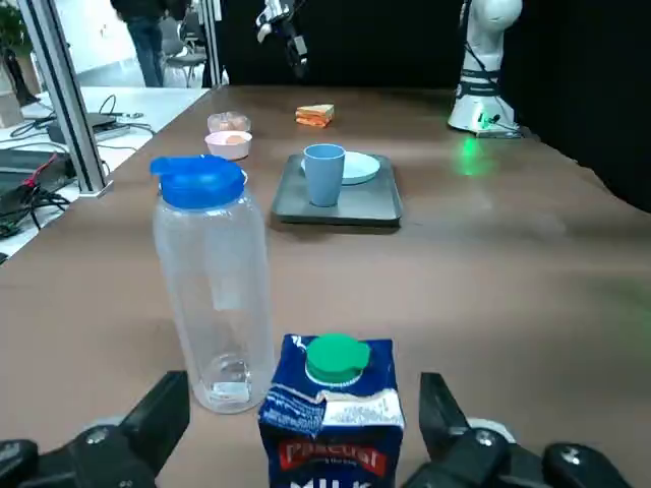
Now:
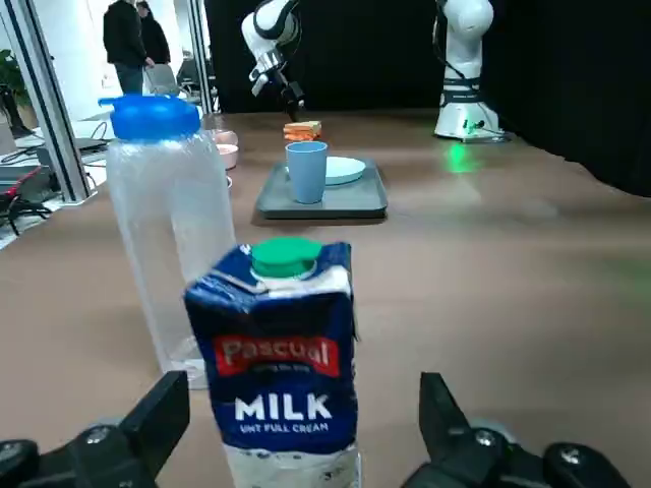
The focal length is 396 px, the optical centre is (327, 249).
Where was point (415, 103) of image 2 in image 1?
[430, 79]
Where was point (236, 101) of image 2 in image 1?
[245, 74]
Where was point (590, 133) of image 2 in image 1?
[605, 140]
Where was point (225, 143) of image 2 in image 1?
[238, 130]
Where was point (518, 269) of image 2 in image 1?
[525, 294]
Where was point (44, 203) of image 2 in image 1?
[61, 192]
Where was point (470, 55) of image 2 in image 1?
[492, 47]
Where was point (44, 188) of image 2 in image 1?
[60, 175]
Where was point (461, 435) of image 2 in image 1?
on the gripper
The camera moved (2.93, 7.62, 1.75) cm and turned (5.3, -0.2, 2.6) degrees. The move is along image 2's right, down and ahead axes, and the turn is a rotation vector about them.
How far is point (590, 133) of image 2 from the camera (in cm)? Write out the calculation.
Same point in image 1: (605, 140)
Lens distortion: small
With the camera's turn undone = (605, 140) rotated by (-5.3, 0.2, -2.6) degrees = (597, 166)
Shift in y = 166 − 133 = 33 px
Pixels from centre = 166 − 249 = -83 px
Depth = (focal length × move down − pixels from centre × move ahead) / shift = (396 × 7.62 − (-83) × 1.75) / 33 = (3017.52 − (-145.25)) / 33 = 3162.77 / 33 = 95.8 cm
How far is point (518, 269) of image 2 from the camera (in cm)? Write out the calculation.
Same point in image 1: (525, 294)
Lens distortion: small
With the camera's turn undone = (525, 294) rotated by (-5.3, 0.2, -2.6) degrees = (532, 322)
Shift in y = 322 − 269 = 53 px
Pixels from centre = 322 − 249 = 73 px
Depth = (focal length × move down − pixels from centre × move ahead) / shift = (396 × 7.62 − 73 × 1.75) / 53 = (3017.52 − 127.75) / 53 = 2889.77 / 53 = 54.5 cm
